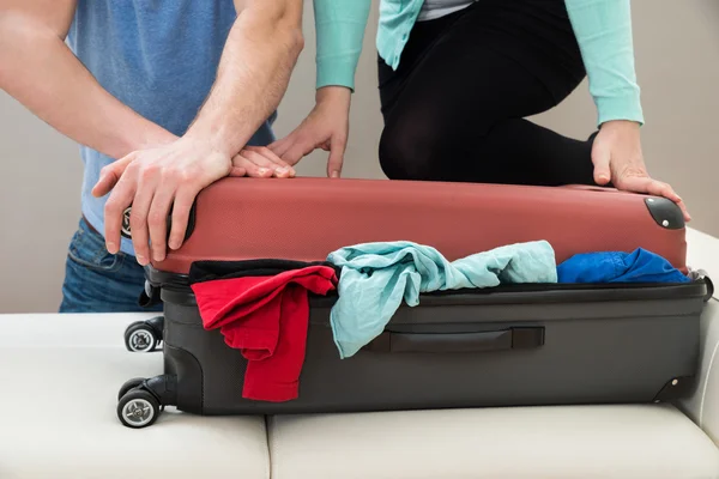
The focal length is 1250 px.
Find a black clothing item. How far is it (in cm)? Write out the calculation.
Location: (247, 268)
Edges: (189, 272), (340, 268)
Apparent size = √((340 - 189)² + (272 - 268)²) = 151 px
Real size ≈ 18.8 cm
Depth = focal length · real size / apparent size = 1250 · 18.8 / 151 = 155.6 cm
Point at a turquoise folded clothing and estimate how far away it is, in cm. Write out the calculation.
Location: (416, 277)
Edges: (332, 308), (553, 250)
Apparent size = √((553 - 332)² + (308 - 250)²) = 228 px
Real size ≈ 28.7 cm
Depth = focal length · real size / apparent size = 1250 · 28.7 / 228 = 157.3 cm
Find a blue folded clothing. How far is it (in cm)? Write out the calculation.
Location: (618, 268)
Edges: (557, 267), (689, 279)
Apparent size = √((689 - 557)² + (279 - 267)²) = 133 px
Real size ≈ 17.5 cm
Depth = focal length · real size / apparent size = 1250 · 17.5 / 133 = 164.5 cm
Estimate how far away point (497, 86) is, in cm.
208.8
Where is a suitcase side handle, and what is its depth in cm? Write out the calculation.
Location: (460, 341)
Edges: (367, 346), (542, 339)
Apparent size = √((542 - 367)² + (346 - 339)²) = 175 px
Real size ≈ 22.4 cm
Depth = focal length · real size / apparent size = 1250 · 22.4 / 175 = 160.0 cm
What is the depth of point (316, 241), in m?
1.622
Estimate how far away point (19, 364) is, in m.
1.730
